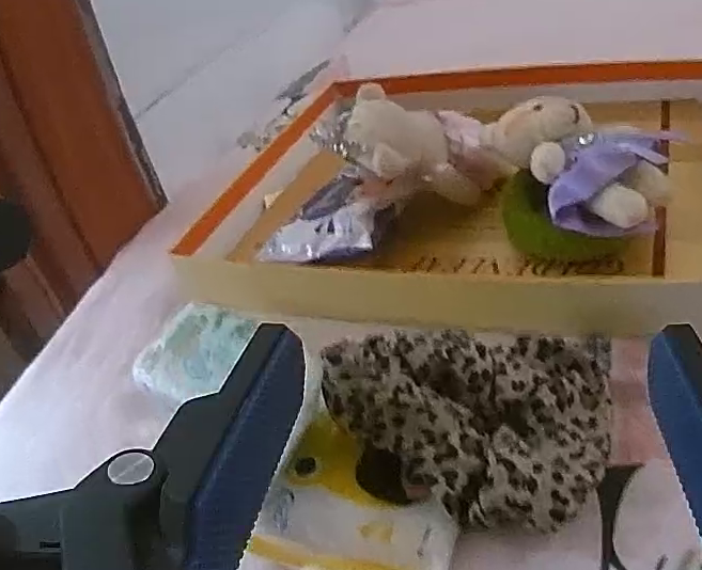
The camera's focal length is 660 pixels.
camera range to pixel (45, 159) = 0.42 m
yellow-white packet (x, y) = (353, 520)
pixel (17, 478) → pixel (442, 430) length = 0.23 m
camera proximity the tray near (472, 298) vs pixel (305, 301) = the tray near (472, 298)
